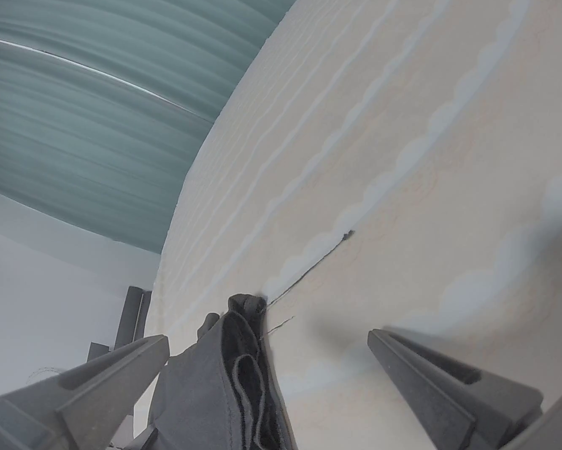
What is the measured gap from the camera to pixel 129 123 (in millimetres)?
1289

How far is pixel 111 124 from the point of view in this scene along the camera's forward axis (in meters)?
1.254

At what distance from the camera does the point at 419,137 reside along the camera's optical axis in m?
0.111

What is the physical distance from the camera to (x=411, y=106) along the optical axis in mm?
121

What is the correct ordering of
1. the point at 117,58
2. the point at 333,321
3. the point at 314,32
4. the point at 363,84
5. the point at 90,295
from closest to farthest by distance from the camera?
the point at 333,321
the point at 363,84
the point at 314,32
the point at 117,58
the point at 90,295

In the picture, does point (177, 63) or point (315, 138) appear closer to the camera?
point (315, 138)

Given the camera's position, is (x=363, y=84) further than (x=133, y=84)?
No

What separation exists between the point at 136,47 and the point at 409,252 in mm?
1709

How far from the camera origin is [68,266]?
1.523 m

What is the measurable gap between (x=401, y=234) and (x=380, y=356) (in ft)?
0.193

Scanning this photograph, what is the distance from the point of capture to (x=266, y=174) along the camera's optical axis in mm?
264

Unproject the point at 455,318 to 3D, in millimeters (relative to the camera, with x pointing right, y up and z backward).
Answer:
(70, -37, -70)

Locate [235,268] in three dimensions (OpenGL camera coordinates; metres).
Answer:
(-0.052, -0.050, -0.246)

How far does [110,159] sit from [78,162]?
0.330 m

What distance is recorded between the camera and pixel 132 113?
125.0 cm

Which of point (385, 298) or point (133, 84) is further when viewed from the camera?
point (133, 84)

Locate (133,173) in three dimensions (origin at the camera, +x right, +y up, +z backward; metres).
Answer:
(-1.219, 0.435, -1.570)

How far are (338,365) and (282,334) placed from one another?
0.052m

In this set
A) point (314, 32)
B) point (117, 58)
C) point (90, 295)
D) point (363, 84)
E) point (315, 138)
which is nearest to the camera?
point (363, 84)

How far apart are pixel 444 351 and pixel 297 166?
0.608 ft

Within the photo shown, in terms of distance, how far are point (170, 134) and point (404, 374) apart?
1764 mm

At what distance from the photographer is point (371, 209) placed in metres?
0.125

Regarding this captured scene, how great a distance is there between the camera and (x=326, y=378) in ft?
0.344
